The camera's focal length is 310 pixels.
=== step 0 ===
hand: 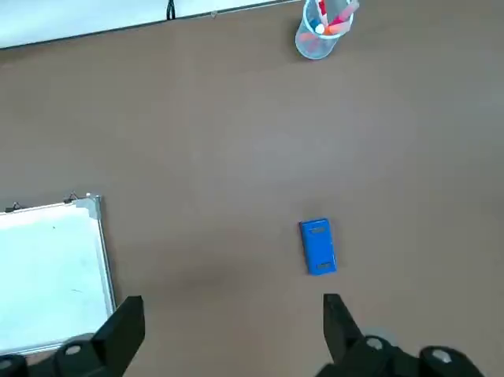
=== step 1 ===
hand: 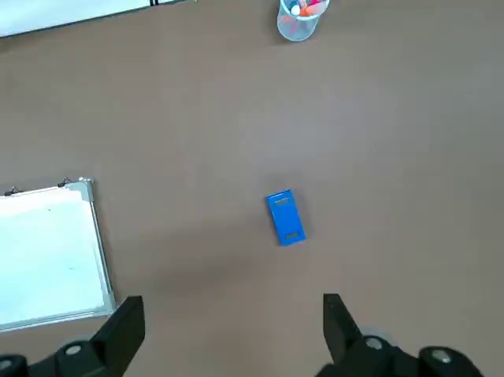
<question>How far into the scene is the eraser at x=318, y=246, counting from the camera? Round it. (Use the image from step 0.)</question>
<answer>~60 cm</answer>
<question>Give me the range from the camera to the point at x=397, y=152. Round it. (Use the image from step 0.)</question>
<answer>~63 cm</answer>
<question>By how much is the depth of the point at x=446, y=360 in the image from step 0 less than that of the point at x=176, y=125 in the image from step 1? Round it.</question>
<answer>56 cm</answer>
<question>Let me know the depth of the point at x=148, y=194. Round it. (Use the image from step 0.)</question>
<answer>~63 cm</answer>
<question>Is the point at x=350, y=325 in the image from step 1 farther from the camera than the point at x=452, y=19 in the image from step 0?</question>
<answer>no</answer>
